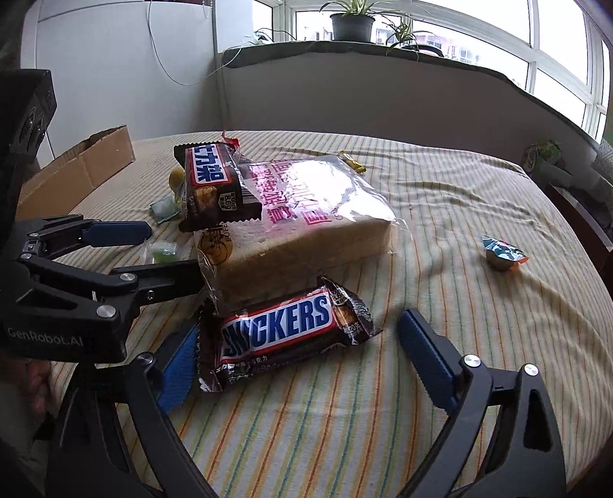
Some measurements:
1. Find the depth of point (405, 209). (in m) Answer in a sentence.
The camera is 0.185 m from point (405, 209).
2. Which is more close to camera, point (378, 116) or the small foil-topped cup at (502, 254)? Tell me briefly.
Looks like the small foil-topped cup at (502, 254).
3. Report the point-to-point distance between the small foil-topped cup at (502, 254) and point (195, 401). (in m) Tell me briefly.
Around 0.192 m.
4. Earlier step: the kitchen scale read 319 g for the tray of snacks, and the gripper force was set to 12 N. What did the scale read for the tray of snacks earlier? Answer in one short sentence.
The scale read 319 g for the tray of snacks.
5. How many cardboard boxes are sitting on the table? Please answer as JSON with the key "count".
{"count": 1}
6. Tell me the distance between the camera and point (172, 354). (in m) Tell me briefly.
0.071 m from the camera.
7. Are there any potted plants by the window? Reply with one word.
Yes
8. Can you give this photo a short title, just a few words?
Robot gripper among wrapped snacks
